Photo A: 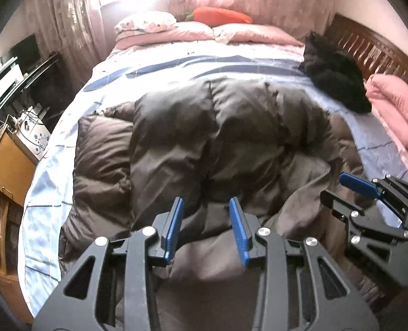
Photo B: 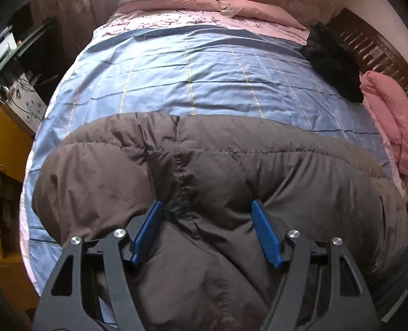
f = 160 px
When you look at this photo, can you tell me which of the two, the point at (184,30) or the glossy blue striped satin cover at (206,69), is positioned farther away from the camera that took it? the point at (184,30)
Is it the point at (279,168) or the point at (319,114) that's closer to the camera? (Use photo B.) the point at (279,168)
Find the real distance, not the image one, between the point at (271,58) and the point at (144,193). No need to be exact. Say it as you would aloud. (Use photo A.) seventy-eight centimetres
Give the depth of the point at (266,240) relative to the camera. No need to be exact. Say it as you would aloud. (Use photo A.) seven centimetres
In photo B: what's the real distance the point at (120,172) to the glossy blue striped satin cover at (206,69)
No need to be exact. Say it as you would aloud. thirty-five centimetres
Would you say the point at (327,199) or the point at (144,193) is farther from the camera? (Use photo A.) the point at (144,193)
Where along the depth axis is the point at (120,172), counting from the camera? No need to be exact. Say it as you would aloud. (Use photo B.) twelve centimetres
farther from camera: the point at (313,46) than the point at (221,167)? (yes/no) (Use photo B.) yes
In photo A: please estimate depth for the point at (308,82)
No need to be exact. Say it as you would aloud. forty-nine centimetres
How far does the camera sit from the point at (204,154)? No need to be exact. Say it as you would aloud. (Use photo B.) twelve centimetres
